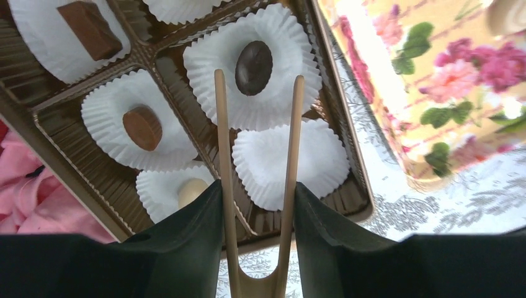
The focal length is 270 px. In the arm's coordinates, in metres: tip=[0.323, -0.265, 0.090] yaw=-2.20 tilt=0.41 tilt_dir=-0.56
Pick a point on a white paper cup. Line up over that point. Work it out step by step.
White paper cup: at (258, 112)
Spot straight below the gripper: (264, 132)
Gap right in the image ~ -0.004 m
Gap up in the image ~ 0.019 m
Image right, in the arm's axes = (cos(yaw), sin(yaw)) = (cos(-2.20), sin(-2.20)) = (-0.589, -0.808)
Image up, in the arm's axes = (-sin(yaw), cos(yaw)) = (0.808, -0.589)
Move = gap right * image right + gap up * image up = -0.004 * (-0.589, -0.808) + 0.019 * (0.808, -0.589) = (0.018, -0.008) m
New position = tip + move = (0.323, -0.265) + (0.018, -0.008) = (0.341, -0.273) m
Distance to move = sqrt(0.018**2 + (-0.008)**2) = 0.01970 m
Lined up to begin with (within 0.02 m)? 0.01970 < 0.02, so yes
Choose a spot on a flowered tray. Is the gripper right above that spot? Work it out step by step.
Flowered tray: at (439, 71)
Spot straight below the gripper: (264, 132)
Gap right in the image ~ 0.125 m
Gap up in the image ~ 0.050 m
Image right, in the arm's axes = (cos(yaw), sin(yaw)) = (cos(-2.20), sin(-2.20)) = (-0.589, -0.808)
Image up, in the arm's axes = (-sin(yaw), cos(yaw)) = (0.808, -0.589)
Move = gap right * image right + gap up * image up = 0.125 * (-0.589, -0.808) + 0.050 * (0.808, -0.589) = (-0.033, -0.130) m
New position = tip + move = (0.323, -0.265) + (-0.033, -0.130) = (0.290, -0.395) m
Distance to move = sqrt((-0.033)**2 + (-0.130)**2) = 0.134 m
Lined up (within 0.02 m)? 0.134 >= 0.02, so no
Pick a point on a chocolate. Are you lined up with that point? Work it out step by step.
Chocolate: at (254, 60)
Spot straight below the gripper: (264, 132)
Gap right in the image ~ -0.007 m
Gap up in the image ~ 0.058 m
Image right, in the arm's axes = (cos(yaw), sin(yaw)) = (cos(-2.20), sin(-2.20)) = (-0.589, -0.808)
Image up, in the arm's axes = (-sin(yaw), cos(yaw)) = (0.808, -0.589)
Move = gap right * image right + gap up * image up = -0.007 * (-0.589, -0.808) + 0.058 * (0.808, -0.589) = (0.051, -0.029) m
New position = tip + move = (0.323, -0.265) + (0.051, -0.029) = (0.374, -0.294) m
Distance to move = sqrt(0.051**2 + (-0.029)**2) = 0.059 m
Lined up (within 0.02 m)? 0.059 >= 0.02, so no
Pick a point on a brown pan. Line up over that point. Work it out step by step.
Brown pan: at (41, 102)
Spot straight below the gripper: (264, 132)
Gap right in the image ~ -0.143 m
Gap up in the image ~ 0.035 m
Image right, in the arm's axes = (cos(yaw), sin(yaw)) = (cos(-2.20), sin(-2.20)) = (-0.589, -0.808)
Image up, in the arm's axes = (-sin(yaw), cos(yaw)) = (0.808, -0.589)
Move = gap right * image right + gap up * image up = -0.143 * (-0.589, -0.808) + 0.035 * (0.808, -0.589) = (0.113, 0.095) m
New position = tip + move = (0.323, -0.265) + (0.113, 0.095) = (0.436, -0.170) m
Distance to move = sqrt(0.113**2 + 0.095**2) = 0.148 m
Lined up to begin with (within 0.02 m)? 0.148 >= 0.02, so no
